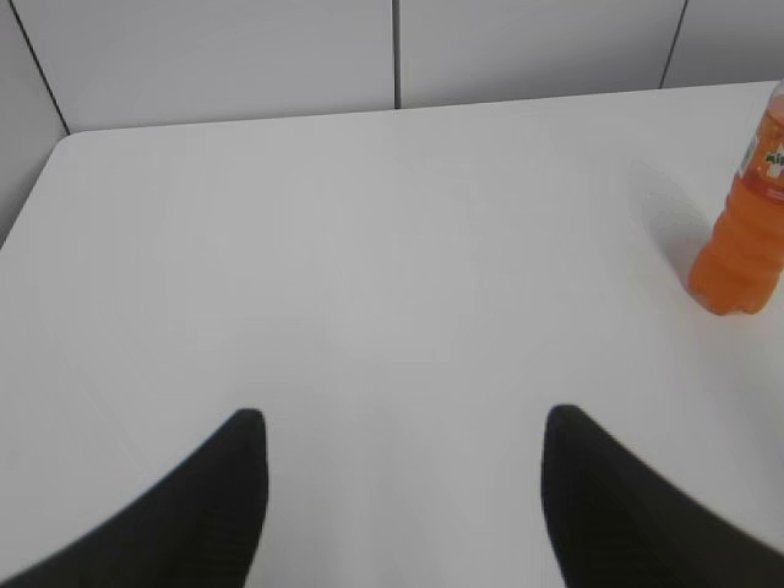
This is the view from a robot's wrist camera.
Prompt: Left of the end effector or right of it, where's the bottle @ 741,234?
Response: right

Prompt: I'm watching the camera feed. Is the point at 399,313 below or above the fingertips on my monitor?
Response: above

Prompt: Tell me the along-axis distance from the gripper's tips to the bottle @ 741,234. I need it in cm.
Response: 31.4 cm

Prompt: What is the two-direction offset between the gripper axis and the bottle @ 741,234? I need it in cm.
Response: right 24.3 cm; down 5.3 cm

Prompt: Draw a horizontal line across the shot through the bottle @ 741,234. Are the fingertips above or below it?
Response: below

